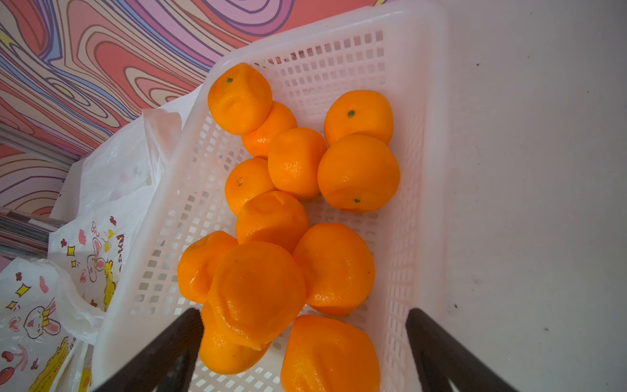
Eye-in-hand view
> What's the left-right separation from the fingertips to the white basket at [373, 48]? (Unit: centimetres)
right 6.9 cm
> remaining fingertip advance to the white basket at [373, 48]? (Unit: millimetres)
approx. 197 mm
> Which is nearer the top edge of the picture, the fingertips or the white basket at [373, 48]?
the white basket at [373, 48]
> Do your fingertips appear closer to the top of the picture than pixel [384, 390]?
yes
